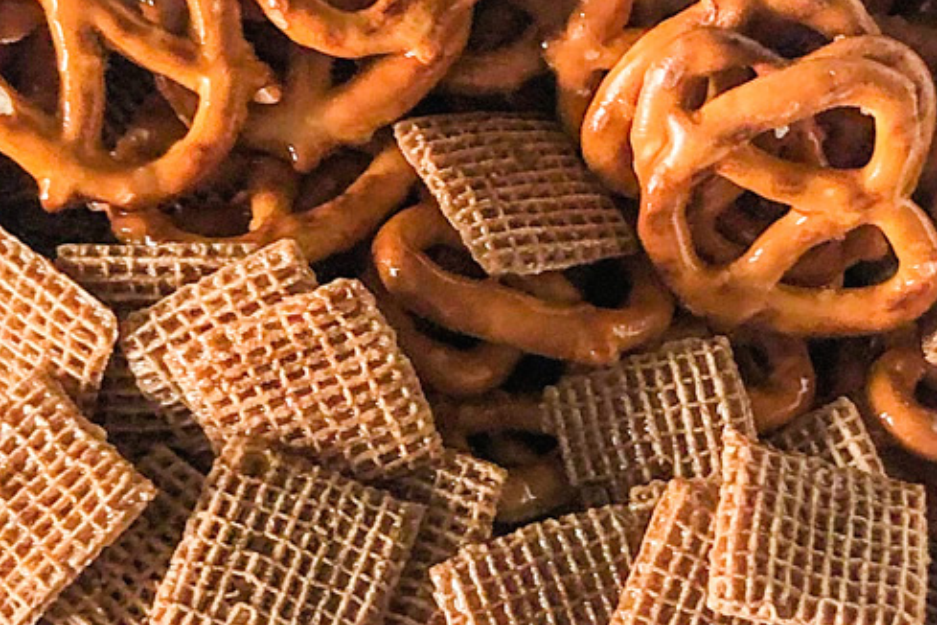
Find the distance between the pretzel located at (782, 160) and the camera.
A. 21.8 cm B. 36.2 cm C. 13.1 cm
B
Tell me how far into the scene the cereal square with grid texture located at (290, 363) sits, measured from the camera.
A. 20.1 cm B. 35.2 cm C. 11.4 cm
B
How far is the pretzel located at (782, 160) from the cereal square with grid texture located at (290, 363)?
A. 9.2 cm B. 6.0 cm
B
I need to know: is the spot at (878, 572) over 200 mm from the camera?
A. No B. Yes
B
